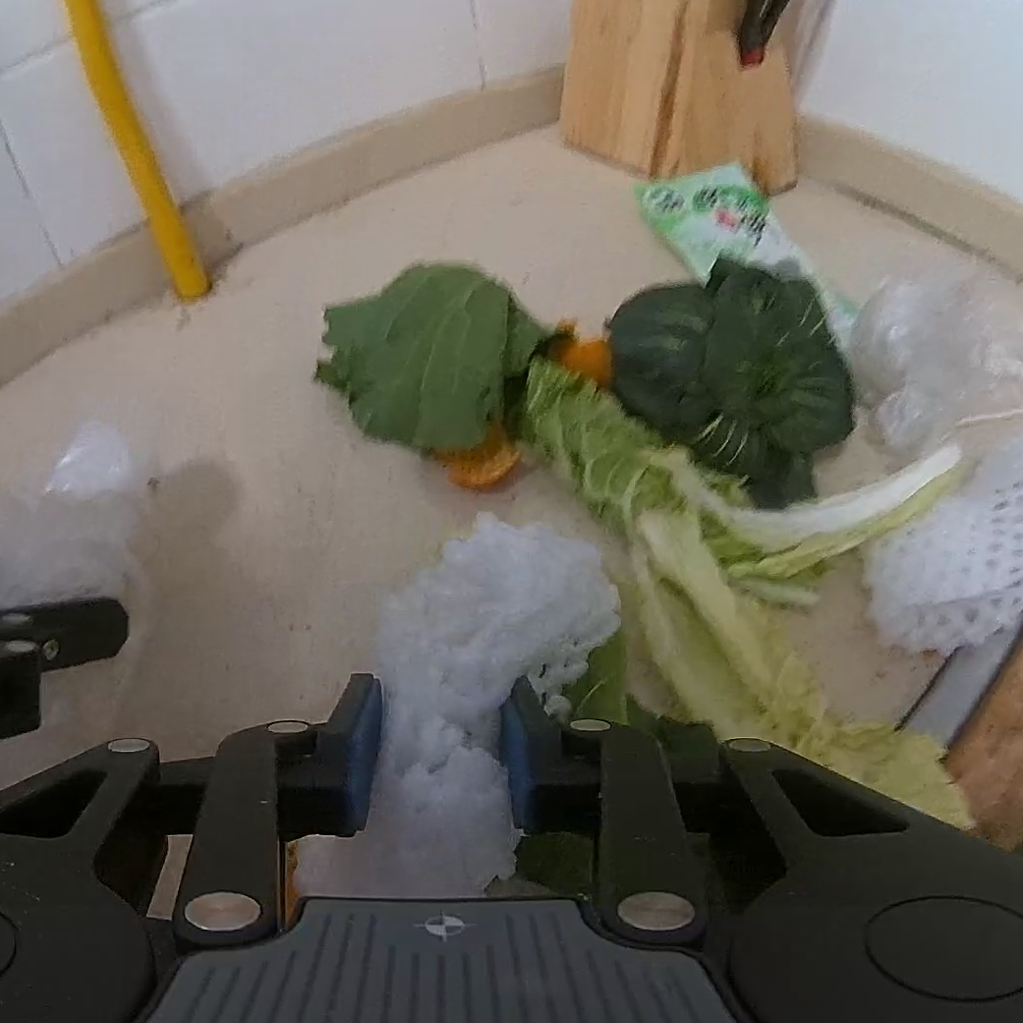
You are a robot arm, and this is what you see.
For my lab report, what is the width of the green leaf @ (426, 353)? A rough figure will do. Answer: 8 cm
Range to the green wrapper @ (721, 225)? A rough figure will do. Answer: 35 cm
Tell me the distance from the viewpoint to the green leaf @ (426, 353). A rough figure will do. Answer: 28 cm
